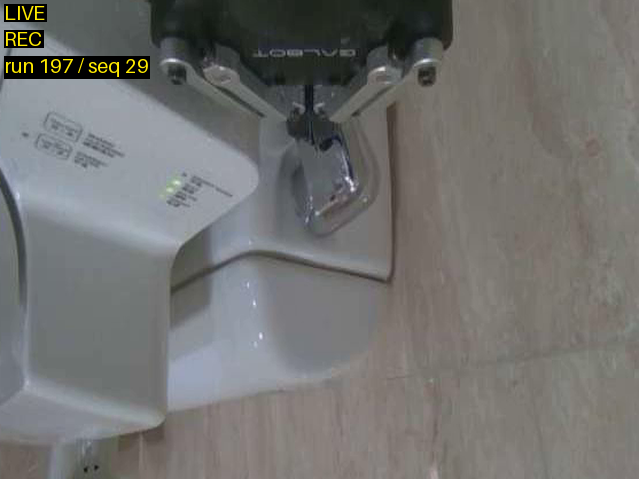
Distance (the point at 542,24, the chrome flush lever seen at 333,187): 21.4 centimeters
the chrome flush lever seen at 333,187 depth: 21.4 centimeters
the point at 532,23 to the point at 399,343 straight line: 24.2 centimeters
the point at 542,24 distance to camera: 29.1 centimeters
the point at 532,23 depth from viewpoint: 29.6 centimeters
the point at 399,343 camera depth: 37.4 centimeters
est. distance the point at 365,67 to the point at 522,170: 22.0 centimeters
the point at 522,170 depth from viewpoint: 29.6 centimeters
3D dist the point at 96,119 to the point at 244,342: 13.6 centimeters
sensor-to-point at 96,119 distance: 15.1 centimeters
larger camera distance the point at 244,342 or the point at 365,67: The point at 244,342
